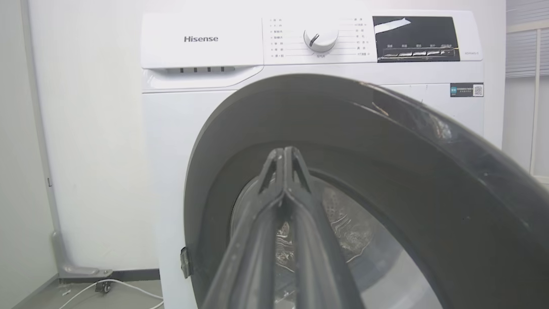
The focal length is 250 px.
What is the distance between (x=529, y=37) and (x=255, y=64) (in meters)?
1.825

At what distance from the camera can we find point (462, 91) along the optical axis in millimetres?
414

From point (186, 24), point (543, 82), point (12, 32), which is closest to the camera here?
point (186, 24)

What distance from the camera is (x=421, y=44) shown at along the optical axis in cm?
40.8

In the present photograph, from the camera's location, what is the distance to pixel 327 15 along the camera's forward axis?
39.4 cm

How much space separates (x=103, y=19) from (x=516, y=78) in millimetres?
2164

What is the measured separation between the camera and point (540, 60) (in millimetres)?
1252

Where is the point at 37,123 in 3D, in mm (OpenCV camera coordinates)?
(-913, -118, 969)

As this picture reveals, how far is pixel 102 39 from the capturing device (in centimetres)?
93.7

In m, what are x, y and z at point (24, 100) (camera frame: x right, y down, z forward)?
(-0.921, -0.198, 0.918)

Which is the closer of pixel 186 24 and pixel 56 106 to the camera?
pixel 186 24

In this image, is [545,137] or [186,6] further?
[545,137]

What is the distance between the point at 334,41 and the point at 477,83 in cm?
27.1

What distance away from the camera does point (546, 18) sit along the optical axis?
119.6cm

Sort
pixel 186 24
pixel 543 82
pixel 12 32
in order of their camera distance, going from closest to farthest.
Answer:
pixel 186 24 < pixel 12 32 < pixel 543 82

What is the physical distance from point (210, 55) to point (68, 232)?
3.613 ft

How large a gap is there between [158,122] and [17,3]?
3.297ft

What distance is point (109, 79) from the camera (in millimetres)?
961

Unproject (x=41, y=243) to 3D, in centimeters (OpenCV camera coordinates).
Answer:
(-90.3, 34.5, 99.4)

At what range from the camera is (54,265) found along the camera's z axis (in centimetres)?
104.7

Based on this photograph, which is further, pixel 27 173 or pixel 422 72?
pixel 27 173

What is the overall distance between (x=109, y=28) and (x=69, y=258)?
953 millimetres

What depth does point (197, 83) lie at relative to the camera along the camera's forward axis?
1.354ft
